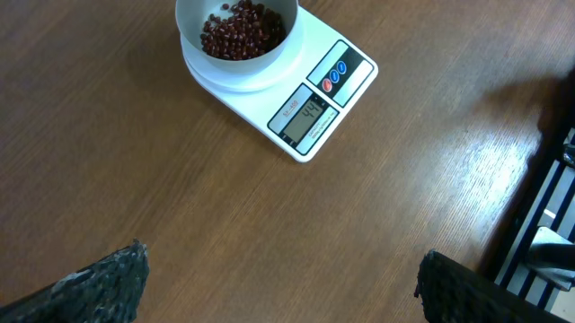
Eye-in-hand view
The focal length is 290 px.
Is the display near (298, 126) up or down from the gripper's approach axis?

down

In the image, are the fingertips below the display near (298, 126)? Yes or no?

yes

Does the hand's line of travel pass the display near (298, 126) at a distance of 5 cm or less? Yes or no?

yes

